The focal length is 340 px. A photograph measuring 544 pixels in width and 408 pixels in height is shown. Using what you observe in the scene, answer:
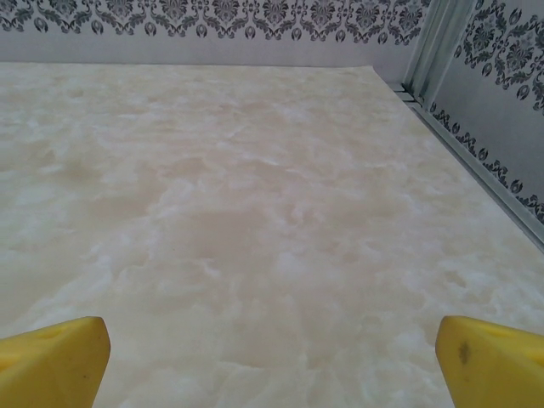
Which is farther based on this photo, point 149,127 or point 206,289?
point 149,127

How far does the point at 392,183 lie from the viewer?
0.934 feet

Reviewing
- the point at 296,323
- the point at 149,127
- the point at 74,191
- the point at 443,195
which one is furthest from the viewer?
the point at 149,127

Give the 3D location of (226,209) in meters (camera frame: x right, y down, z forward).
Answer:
(-0.033, 0.001, 0.246)

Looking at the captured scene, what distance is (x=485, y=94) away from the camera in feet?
1.272

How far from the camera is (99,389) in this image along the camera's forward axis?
153 mm

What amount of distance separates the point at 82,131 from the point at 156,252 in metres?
0.167

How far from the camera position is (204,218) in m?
0.237

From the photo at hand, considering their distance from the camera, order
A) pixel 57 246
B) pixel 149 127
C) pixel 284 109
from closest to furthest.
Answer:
pixel 57 246, pixel 149 127, pixel 284 109

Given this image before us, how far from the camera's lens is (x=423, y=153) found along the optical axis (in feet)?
1.062

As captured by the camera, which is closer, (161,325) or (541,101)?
(161,325)

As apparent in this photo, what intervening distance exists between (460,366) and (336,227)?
0.159 metres

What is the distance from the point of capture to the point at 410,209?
10.34 inches

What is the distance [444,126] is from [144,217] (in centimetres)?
41.7

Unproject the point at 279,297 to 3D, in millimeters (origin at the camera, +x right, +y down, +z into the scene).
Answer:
(4, 52, 196)

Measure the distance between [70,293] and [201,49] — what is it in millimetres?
344

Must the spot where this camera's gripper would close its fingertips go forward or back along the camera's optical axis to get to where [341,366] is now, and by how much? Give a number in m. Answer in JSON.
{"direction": "forward", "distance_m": 0.076}

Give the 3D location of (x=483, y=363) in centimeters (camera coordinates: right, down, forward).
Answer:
(4.8, 3.5, 7.5)

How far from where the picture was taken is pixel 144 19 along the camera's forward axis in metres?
0.388

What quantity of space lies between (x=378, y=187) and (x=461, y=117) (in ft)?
0.782

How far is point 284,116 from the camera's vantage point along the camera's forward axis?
1.157 ft

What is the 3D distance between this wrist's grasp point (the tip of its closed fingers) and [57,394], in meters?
0.052

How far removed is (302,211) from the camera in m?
0.251

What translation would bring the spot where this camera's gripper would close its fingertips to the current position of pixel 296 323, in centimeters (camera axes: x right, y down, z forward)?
(1.3, 2.9, 9.1)

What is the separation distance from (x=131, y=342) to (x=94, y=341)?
9.3 cm

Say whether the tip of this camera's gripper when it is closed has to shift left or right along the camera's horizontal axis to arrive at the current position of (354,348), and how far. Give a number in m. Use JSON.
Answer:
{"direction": "right", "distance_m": 0.043}
